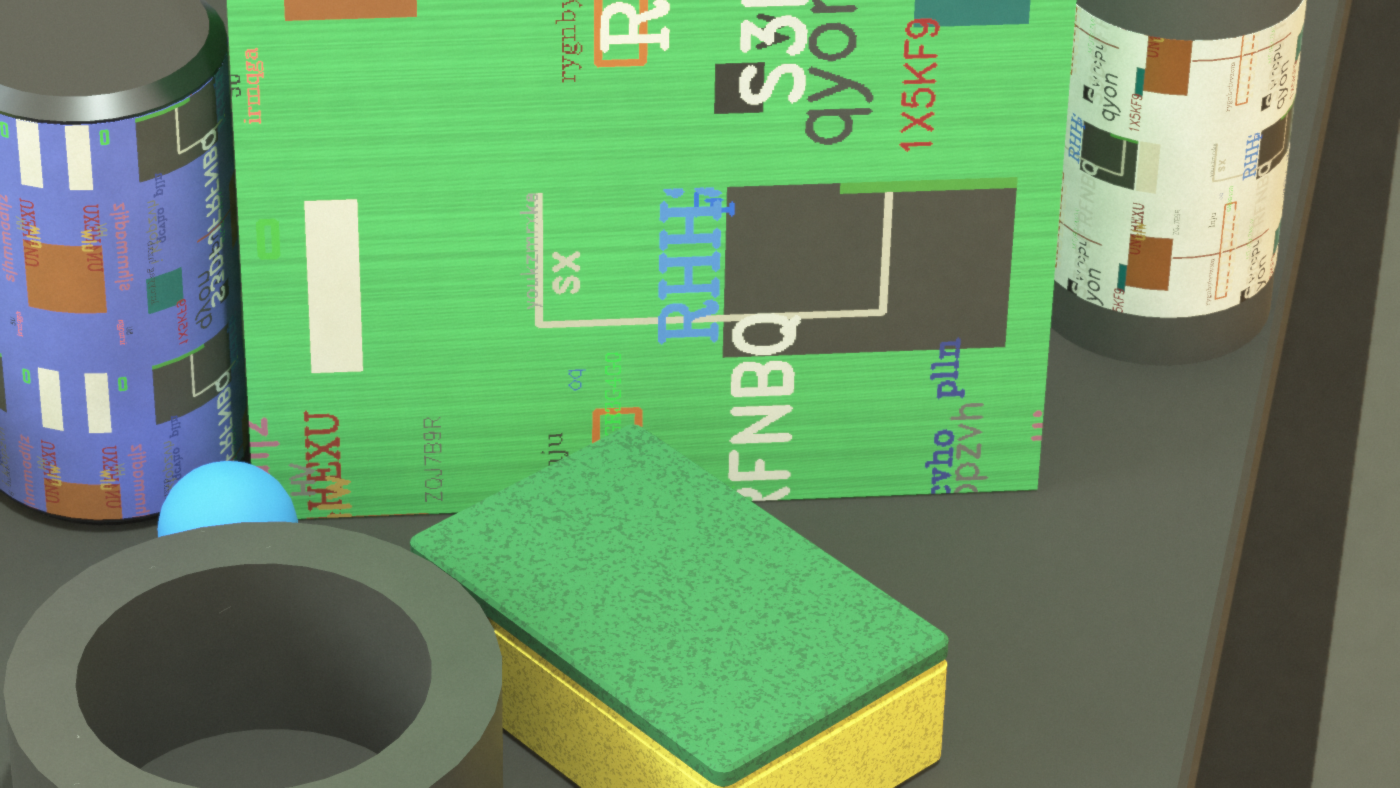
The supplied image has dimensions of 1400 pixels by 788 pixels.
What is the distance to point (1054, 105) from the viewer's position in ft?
3.315

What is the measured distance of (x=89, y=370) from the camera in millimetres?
1027

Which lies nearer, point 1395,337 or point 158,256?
point 158,256

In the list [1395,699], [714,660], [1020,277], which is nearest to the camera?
[714,660]

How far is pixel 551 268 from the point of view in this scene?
1.025m

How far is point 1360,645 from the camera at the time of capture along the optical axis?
2.418 metres

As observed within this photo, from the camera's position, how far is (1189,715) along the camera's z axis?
1.010 m

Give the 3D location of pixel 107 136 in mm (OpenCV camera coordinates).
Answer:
(-134, -58, 990)

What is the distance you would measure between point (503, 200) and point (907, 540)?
0.133 m

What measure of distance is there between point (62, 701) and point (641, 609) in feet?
0.433

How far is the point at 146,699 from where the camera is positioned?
3.214ft

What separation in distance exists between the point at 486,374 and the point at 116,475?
0.301ft

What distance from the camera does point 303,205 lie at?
100.8 cm

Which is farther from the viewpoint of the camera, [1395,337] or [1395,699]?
[1395,337]

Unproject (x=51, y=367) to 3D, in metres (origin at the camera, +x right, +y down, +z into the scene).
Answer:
(-0.152, -0.006, 1.028)

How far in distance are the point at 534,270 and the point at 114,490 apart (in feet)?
0.381

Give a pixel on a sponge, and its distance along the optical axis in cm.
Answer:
[688,632], 97.3 cm

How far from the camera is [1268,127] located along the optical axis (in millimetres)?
1089
